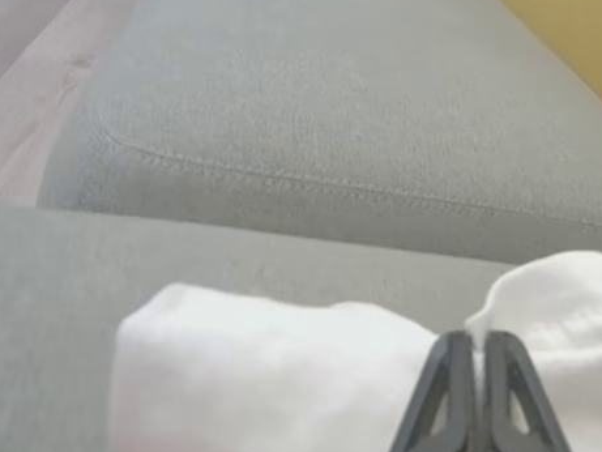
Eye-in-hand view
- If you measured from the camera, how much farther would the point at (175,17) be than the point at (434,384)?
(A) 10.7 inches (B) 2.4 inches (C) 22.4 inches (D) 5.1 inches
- C
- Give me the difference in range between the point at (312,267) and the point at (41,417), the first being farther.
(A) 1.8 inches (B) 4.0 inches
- B
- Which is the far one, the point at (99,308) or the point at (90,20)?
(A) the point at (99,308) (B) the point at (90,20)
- B
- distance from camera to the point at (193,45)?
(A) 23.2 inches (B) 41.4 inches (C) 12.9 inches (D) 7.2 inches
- A
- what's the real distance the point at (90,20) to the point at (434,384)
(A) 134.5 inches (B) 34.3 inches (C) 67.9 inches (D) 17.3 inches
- C
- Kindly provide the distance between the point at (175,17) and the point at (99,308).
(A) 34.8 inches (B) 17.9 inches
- B
